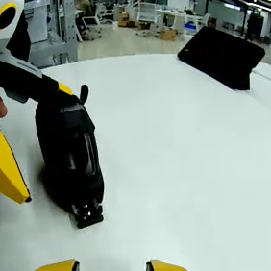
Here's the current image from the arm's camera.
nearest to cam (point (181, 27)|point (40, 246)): point (40, 246)
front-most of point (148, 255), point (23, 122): point (148, 255)
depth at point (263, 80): 53.1 cm
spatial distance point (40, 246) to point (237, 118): 34.1 cm
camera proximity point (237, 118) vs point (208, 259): point (208, 259)
